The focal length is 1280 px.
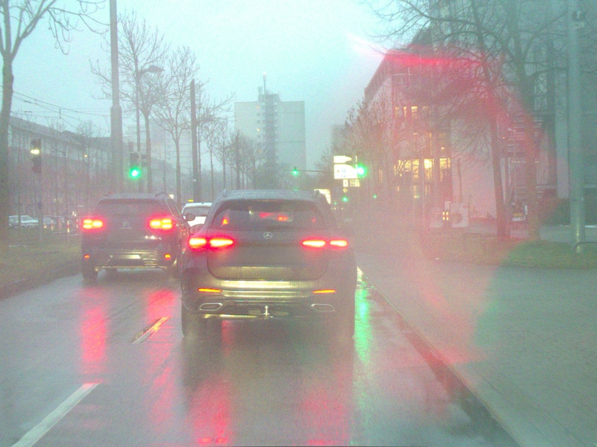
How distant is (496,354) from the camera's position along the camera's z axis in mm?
12193

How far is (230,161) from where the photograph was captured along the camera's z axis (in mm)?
12797

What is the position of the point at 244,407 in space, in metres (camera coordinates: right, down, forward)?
(-0.53, 1.80, 12.62)

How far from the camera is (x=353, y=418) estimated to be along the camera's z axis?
12641 mm

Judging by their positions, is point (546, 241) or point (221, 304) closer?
point (221, 304)

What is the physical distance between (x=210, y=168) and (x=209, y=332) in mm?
1624

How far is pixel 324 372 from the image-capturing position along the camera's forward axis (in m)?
12.7

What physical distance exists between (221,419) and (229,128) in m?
2.85

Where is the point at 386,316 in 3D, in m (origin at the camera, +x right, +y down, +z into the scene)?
(0.87, 0.92, 12.68)

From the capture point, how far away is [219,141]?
12.7 m

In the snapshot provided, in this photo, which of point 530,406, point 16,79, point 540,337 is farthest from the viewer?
point 16,79

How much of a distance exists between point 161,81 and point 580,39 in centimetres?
2549

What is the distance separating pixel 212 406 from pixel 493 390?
3.61m

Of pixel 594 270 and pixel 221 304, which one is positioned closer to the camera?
pixel 221 304

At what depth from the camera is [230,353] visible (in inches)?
498

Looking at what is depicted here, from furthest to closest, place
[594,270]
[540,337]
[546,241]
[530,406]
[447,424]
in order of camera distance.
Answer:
[546,241], [594,270], [540,337], [447,424], [530,406]

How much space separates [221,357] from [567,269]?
512 inches

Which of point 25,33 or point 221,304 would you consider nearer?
point 221,304

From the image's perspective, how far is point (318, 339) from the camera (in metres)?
12.7

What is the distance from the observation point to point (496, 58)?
3105cm

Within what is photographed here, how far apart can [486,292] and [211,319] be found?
810 cm

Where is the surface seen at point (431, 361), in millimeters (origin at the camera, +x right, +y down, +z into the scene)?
(1299, 1344, 12514)

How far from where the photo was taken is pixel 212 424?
1258 cm
